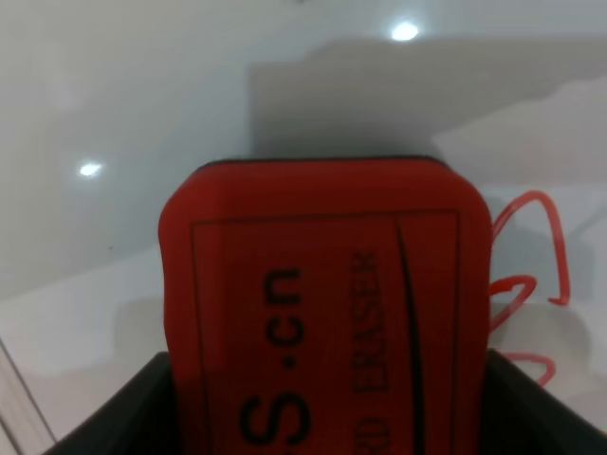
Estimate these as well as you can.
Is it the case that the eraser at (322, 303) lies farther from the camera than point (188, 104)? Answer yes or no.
No
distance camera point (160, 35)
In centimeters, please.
11.5 centimeters
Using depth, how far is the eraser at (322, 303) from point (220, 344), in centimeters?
1.7 centimeters
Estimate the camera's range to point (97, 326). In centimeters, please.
13.3 centimeters
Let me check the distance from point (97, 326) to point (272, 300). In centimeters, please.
6.1 centimeters
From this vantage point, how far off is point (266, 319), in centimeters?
9.1 centimeters
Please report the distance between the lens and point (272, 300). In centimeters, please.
9.1 centimeters
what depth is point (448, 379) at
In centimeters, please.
9.4 centimeters
